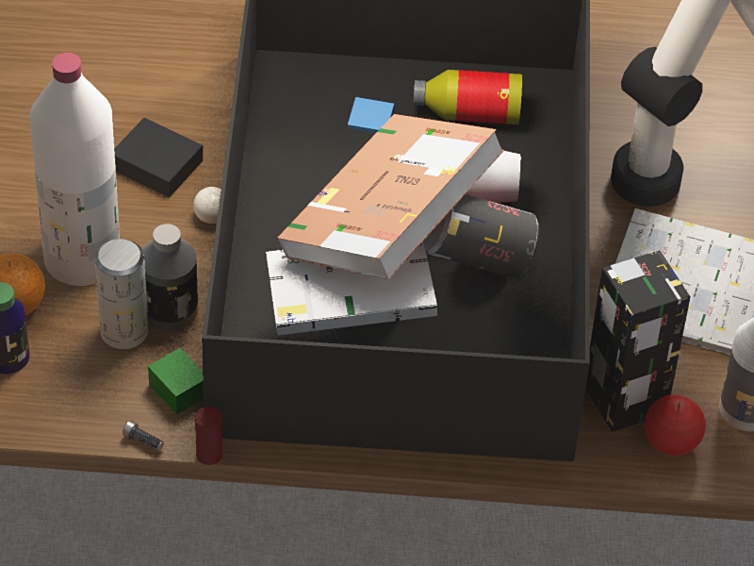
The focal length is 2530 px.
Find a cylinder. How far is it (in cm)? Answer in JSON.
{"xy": [208, 435], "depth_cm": 267.1}
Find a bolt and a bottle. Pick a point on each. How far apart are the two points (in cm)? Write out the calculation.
Bolt: at (141, 436), depth ≈ 271.6 cm
Bottle: at (73, 172), depth ≈ 272.3 cm
Offset in the image plane ≈ 29.3 cm
Depth offset = 272.3 - 271.6 = 0.7 cm
Distance = √(offset in the image plane² + depth offset²) = √(29.3² + 0.7²) = 29.3 cm
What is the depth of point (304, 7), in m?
3.06
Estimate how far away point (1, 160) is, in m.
2.99
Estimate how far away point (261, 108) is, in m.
3.05
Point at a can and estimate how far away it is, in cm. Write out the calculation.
Location: (486, 237)
Edge pixels: (440, 222), (535, 249)
Span in the image = √((535 - 440)² + (249 - 222)²) = 99 px
True span ≈ 11.2 cm
Depth = focal length × true span / span in the image = 2530 × 11.2 / 99 = 286.2 cm
